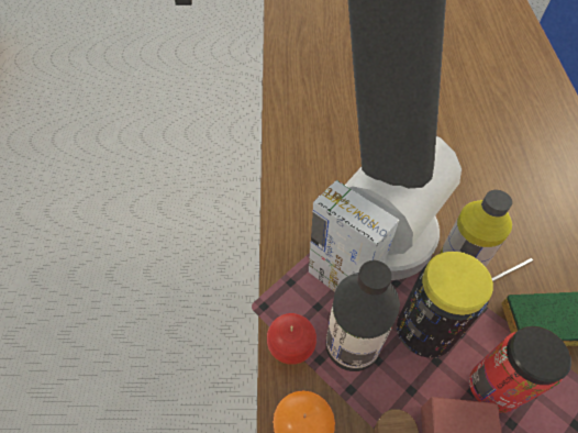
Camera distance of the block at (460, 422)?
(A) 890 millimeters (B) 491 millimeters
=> B
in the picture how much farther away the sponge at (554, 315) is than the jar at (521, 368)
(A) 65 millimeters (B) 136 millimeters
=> B
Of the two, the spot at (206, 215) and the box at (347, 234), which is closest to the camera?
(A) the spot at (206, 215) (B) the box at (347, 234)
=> B
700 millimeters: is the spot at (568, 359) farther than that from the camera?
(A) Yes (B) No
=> B
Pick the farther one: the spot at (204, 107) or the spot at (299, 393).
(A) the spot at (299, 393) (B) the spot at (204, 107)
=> B
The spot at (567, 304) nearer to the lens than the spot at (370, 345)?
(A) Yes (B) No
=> B
